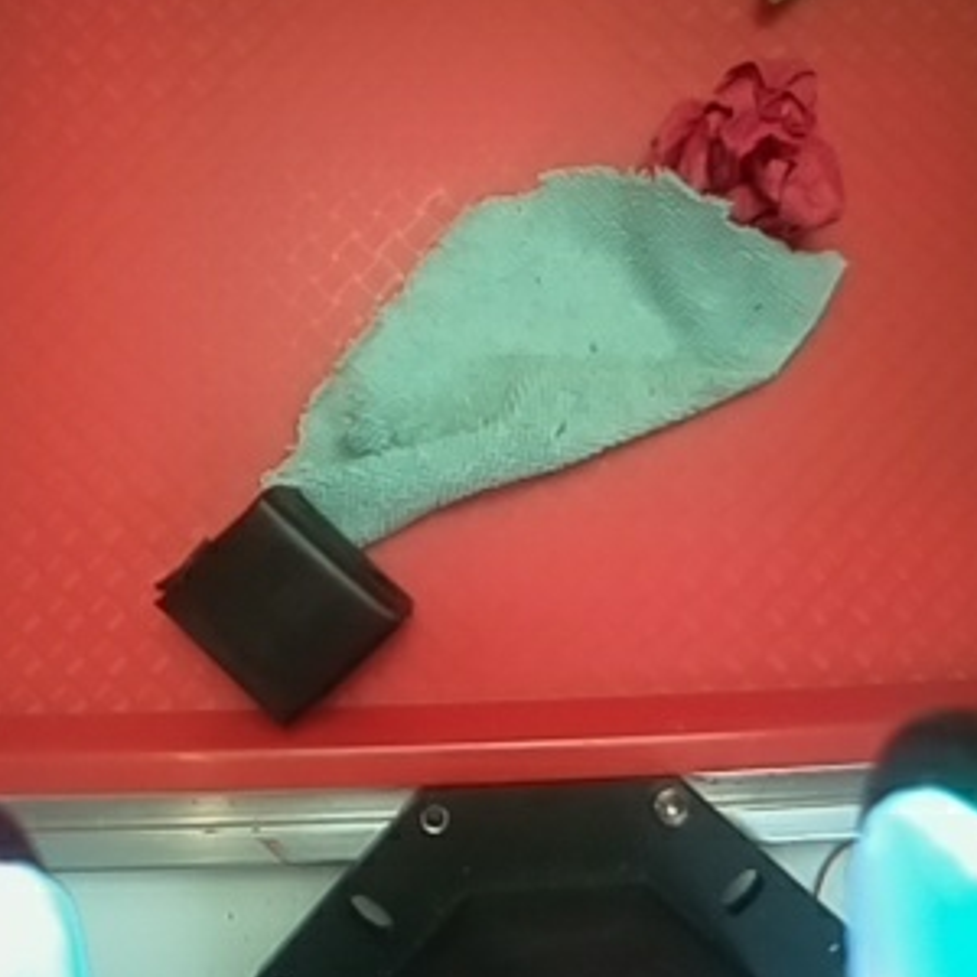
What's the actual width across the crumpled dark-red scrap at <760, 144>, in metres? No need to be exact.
Close to 0.04 m.
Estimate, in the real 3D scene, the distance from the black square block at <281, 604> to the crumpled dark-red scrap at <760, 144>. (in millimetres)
They're about 168 mm apart.
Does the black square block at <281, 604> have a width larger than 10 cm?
no
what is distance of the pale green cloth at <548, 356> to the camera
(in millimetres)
The camera is 293 mm from the pale green cloth at <548, 356>.
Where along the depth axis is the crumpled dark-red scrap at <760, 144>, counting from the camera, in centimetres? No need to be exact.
27 cm, roughly.
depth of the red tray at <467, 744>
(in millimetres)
I'd say 278 mm.
